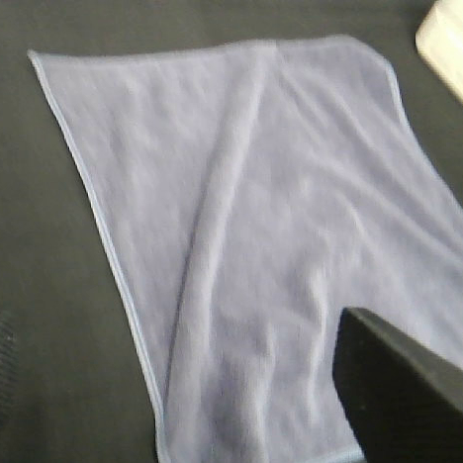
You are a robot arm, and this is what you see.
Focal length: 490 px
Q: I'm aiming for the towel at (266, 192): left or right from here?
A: right
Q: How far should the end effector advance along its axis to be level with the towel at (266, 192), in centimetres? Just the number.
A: 23.7
